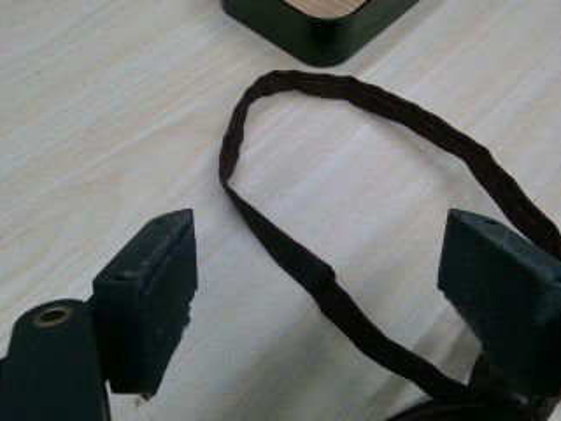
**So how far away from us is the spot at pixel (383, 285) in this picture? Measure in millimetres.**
The camera is 155 millimeters from the spot at pixel (383, 285).

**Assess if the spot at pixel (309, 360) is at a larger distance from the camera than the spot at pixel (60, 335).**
yes

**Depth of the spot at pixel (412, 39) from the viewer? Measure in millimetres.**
It's 220 millimeters away.

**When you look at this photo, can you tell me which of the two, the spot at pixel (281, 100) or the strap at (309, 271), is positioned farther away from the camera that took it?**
The spot at pixel (281, 100), by depth.

